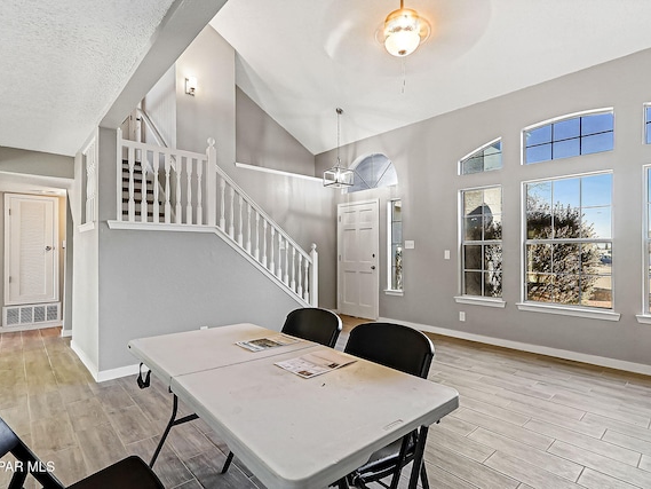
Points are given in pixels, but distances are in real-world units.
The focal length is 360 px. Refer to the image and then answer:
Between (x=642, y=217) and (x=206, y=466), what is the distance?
444 cm

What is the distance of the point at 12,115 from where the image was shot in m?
3.43

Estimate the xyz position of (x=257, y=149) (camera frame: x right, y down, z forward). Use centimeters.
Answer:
(-127, -181, 684)

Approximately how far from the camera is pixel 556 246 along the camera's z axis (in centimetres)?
417

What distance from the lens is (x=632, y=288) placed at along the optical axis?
3.54m

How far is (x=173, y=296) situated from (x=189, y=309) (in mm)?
236

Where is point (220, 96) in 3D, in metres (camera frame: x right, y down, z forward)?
(-1.65, -2.33, 5.71)

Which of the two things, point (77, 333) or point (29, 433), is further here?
point (77, 333)

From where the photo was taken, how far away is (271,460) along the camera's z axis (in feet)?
2.91

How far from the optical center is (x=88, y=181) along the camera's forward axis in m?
4.14

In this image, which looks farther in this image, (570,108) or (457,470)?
(570,108)

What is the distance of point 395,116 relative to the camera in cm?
552

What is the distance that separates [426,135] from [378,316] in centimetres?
305

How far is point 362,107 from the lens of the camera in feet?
18.6

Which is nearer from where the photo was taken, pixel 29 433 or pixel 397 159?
pixel 29 433

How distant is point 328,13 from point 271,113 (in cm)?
287

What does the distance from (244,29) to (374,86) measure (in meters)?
2.02

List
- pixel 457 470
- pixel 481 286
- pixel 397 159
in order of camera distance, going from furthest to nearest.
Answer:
pixel 397 159 → pixel 481 286 → pixel 457 470

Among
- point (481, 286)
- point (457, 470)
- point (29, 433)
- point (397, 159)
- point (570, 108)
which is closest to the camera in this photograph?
point (457, 470)

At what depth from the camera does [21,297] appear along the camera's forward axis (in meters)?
5.82

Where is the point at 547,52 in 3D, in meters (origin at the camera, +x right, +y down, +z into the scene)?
(2.43, -2.10, 3.79)

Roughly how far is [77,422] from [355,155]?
17.5 feet

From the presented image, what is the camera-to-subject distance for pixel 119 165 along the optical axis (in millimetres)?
3641
